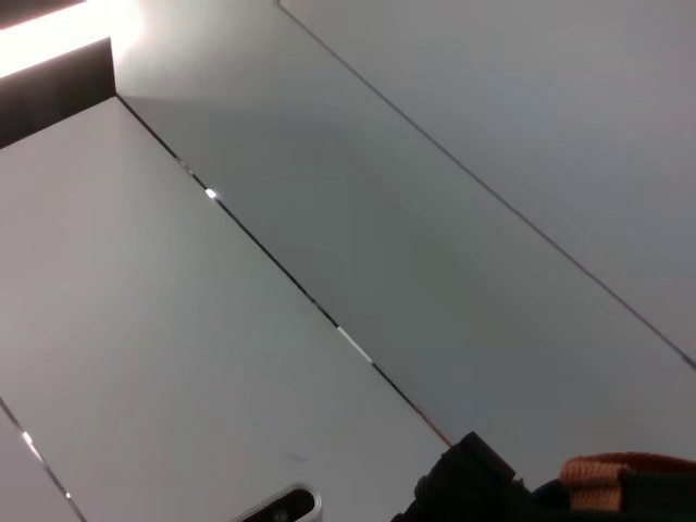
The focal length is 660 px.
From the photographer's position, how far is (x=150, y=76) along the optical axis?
1002mm

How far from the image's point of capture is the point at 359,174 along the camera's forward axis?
0.768 m

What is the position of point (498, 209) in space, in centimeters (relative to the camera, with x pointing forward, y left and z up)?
(64.9, -14.1, 5.2)

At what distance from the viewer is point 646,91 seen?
502 mm

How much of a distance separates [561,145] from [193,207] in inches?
24.08

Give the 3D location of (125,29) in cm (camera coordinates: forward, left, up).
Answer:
(99.9, 34.5, 35.0)

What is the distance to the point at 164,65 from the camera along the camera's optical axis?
96.1 cm

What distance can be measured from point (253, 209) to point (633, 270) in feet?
1.800

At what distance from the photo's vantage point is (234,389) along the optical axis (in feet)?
2.809

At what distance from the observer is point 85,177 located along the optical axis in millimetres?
1016

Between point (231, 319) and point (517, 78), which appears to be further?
point (231, 319)

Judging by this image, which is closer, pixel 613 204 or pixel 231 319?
pixel 613 204

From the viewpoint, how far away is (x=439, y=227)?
28.17 inches

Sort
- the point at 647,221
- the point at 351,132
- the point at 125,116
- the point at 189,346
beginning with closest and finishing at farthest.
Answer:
the point at 647,221 < the point at 351,132 < the point at 189,346 < the point at 125,116

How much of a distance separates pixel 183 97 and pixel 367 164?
36.1 cm

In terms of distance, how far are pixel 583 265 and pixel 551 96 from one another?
0.519 feet

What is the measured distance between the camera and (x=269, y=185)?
2.964 feet

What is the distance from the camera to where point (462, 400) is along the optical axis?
2.662ft

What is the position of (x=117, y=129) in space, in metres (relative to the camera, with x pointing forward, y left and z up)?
(1.076, 0.385, 0.215)

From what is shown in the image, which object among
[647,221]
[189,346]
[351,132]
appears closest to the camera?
[647,221]

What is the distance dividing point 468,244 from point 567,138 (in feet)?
0.559

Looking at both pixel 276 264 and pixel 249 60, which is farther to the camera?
pixel 276 264

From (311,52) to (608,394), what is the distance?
477 mm
